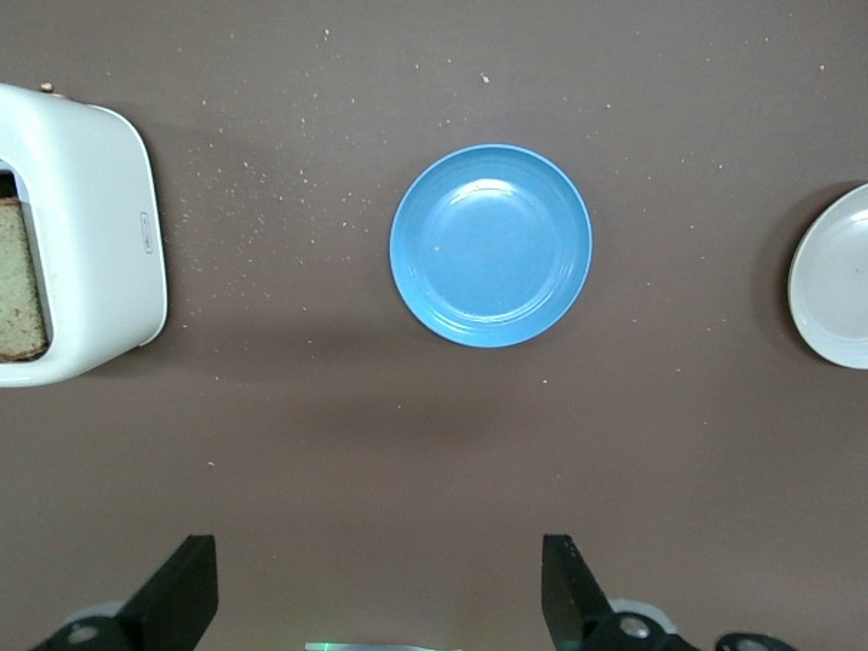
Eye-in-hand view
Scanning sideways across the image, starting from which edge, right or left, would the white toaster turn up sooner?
left
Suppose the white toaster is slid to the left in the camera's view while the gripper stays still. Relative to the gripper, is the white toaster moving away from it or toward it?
away from it
